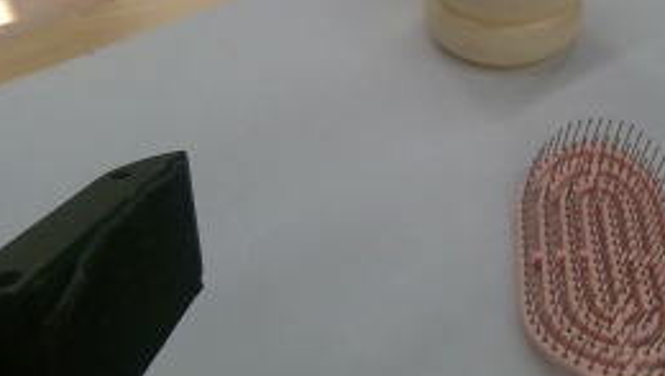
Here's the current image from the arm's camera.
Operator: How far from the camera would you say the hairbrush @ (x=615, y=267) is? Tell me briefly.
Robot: It's 22.4 cm away.
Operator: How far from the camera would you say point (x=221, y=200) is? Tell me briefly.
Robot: It's 29.5 cm away.
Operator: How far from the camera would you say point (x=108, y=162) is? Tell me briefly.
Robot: It's 32.4 cm away.
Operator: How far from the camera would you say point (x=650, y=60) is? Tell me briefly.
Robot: It's 32.2 cm away.
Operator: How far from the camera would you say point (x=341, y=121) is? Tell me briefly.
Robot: It's 32.2 cm away.
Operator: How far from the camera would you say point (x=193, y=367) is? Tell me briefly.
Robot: It's 23.9 cm away.
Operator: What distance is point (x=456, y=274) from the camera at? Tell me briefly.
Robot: Somewhere near 24.6 cm.
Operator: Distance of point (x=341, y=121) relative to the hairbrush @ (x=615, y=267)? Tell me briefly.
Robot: Close to 16.8 cm.
